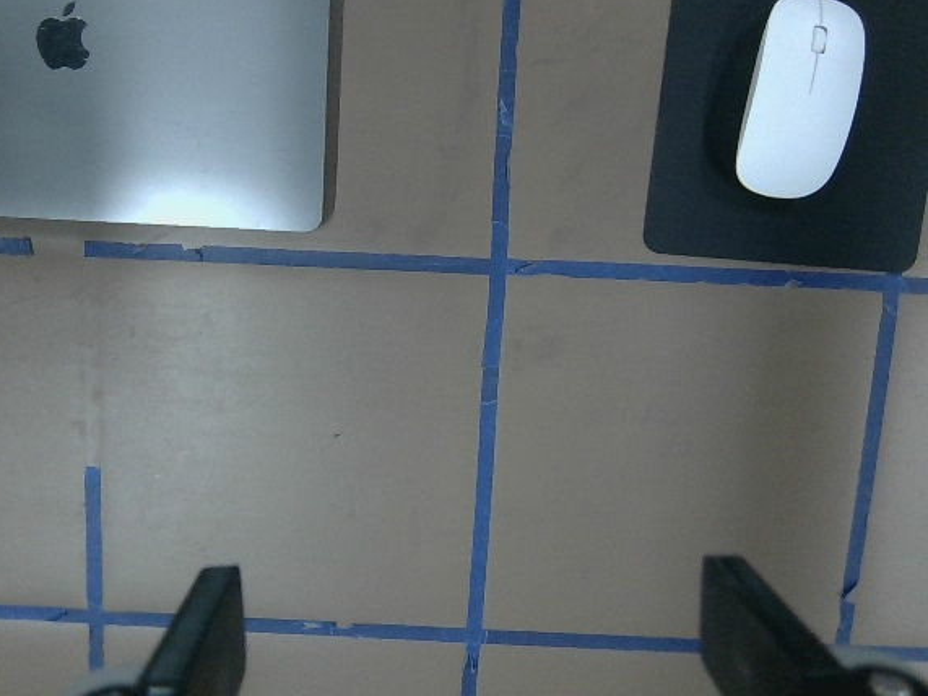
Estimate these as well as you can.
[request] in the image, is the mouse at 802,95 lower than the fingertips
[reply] No.
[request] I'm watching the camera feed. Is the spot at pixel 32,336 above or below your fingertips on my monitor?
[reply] Above.
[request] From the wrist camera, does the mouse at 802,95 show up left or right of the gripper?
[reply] Right.
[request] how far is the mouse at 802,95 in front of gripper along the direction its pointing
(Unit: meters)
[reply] 0.273 meters.
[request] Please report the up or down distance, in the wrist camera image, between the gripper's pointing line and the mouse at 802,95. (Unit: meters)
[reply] 0.144 meters up.
